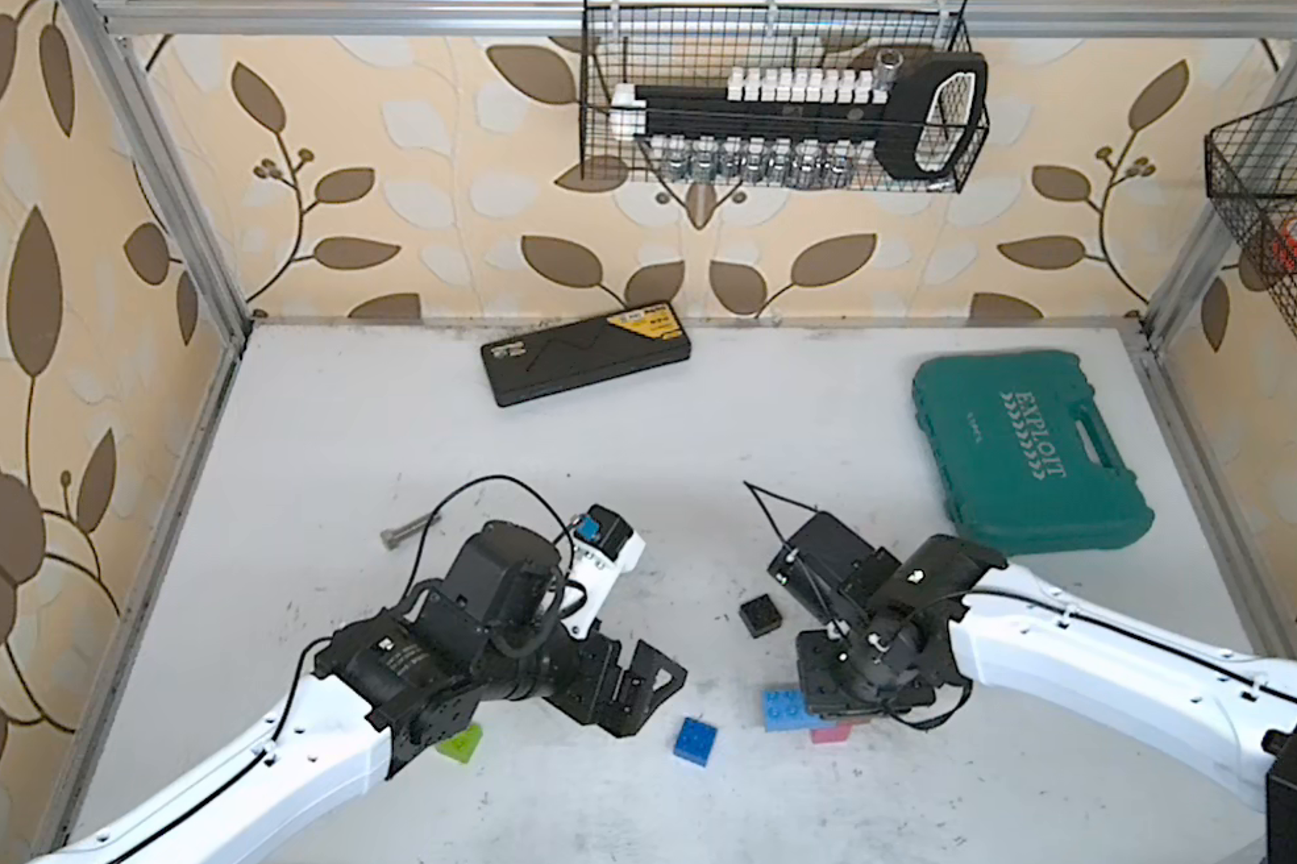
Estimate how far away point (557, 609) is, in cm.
72.4
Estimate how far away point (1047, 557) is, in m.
1.011
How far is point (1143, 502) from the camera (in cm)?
100.8
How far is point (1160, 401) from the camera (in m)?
1.178
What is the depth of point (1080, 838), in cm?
84.8
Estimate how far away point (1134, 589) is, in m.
1.000
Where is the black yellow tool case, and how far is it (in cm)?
(544, 360), 116.9 cm
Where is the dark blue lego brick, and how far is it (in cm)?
(693, 740), 87.8 cm
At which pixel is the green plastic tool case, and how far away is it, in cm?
(1023, 448), 104.0 cm
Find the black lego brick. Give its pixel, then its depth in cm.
(759, 618), 95.0 cm
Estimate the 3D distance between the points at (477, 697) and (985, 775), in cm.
51.8
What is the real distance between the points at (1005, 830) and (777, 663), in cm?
24.2
